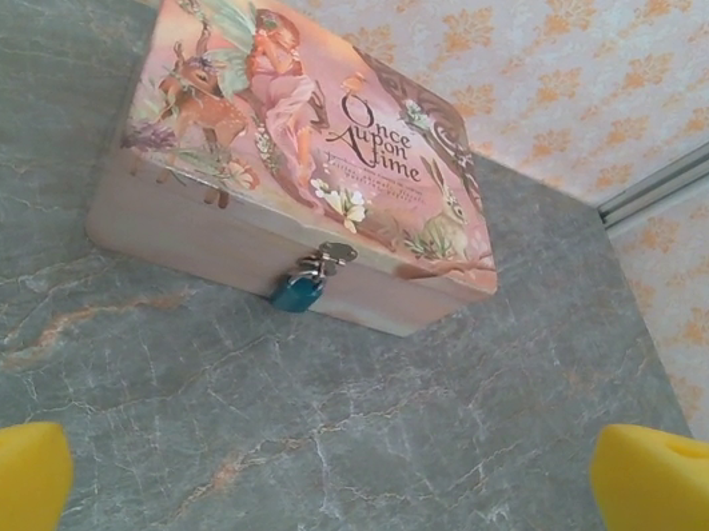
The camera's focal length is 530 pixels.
Check: point (x=55, y=263) nearer than 5.4 inches to camera?
=> no
What's the z-distance of the pink picture tin at (x=303, y=132) from the camera?
=> 11.9 inches
Guess how far point (x=206, y=402) is from the lens.
=> 11.1 inches
Is the small blue-teal padlock at (x=298, y=290) less than 20 inches out from the lens?
=> yes
am i right that point (x=122, y=94) is further from camera than point (x=594, y=171)
=> no
Distance of the pink picture tin at (x=303, y=132) relative to point (x=206, y=402)?
=> 6.3 inches
